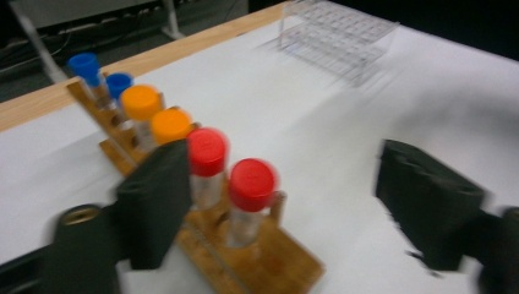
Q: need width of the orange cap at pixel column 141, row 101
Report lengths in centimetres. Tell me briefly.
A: Around 2.1 cm, I'd say.
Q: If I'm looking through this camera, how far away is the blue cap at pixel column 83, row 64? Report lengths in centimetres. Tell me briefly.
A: Close to 18.0 cm.
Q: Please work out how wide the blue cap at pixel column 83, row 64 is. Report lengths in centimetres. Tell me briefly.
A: About 1.5 cm across.
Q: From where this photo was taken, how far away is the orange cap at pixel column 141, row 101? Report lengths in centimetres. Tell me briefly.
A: 14.9 cm, roughly.
